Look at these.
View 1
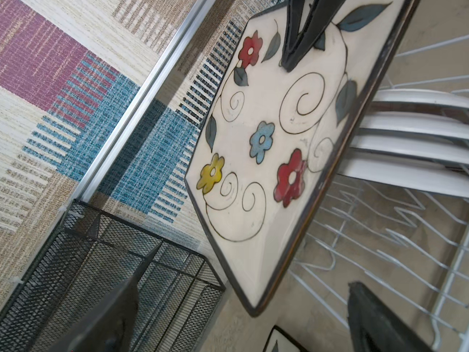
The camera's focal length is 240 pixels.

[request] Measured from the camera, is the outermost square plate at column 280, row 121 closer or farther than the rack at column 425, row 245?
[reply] closer
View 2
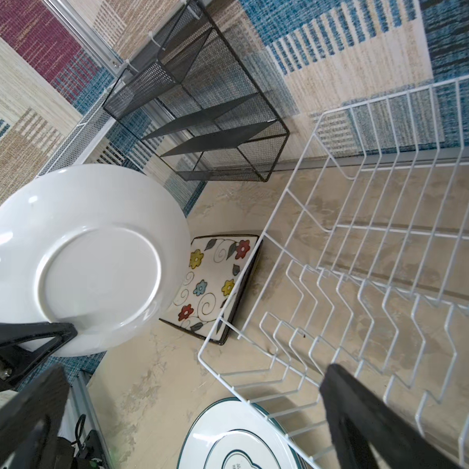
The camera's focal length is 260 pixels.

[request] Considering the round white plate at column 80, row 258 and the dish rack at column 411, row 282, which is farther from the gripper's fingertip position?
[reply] dish rack
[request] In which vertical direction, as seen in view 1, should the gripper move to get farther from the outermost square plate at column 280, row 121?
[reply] down
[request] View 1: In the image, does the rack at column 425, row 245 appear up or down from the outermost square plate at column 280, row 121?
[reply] down
